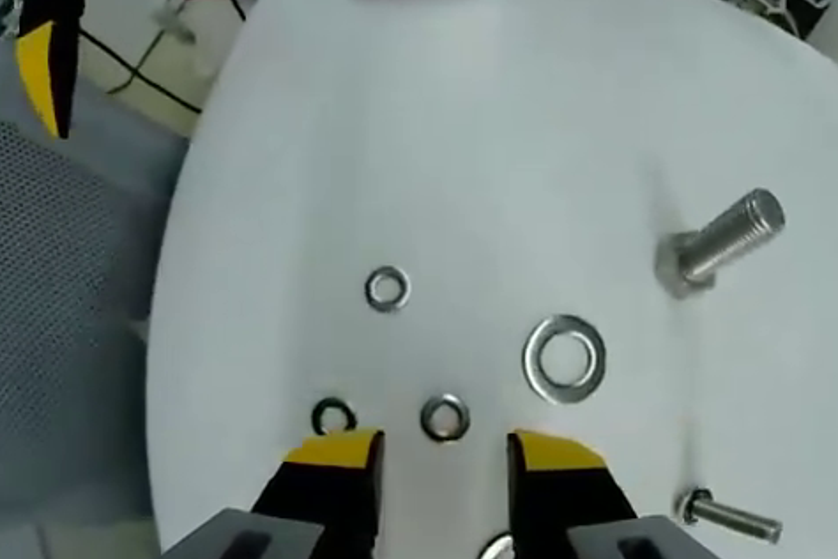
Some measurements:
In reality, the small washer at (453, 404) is 0.7 in wide.
